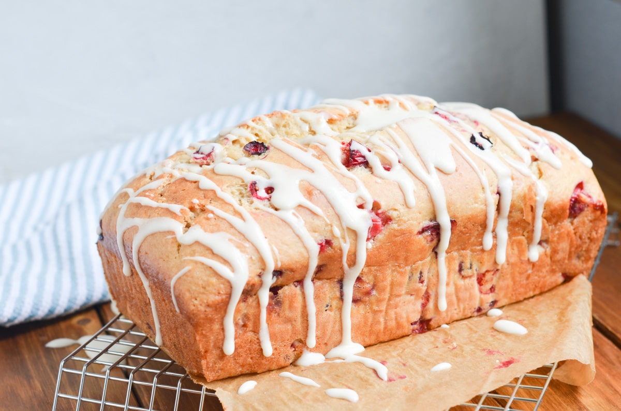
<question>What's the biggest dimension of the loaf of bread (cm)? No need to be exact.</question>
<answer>22 centimeters.</answer>
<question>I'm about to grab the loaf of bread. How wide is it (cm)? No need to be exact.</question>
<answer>11 centimeters.</answer>
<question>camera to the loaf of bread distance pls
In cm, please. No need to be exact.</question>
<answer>44 centimeters.</answer>
